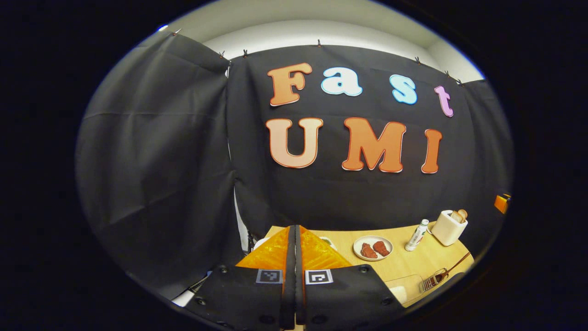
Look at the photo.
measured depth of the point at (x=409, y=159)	66 centimetres.
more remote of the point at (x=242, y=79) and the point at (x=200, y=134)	The point at (x=242, y=79).
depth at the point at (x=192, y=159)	62 centimetres.
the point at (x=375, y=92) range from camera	64 centimetres.
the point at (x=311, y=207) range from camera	86 centimetres.
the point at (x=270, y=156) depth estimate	87 centimetres.
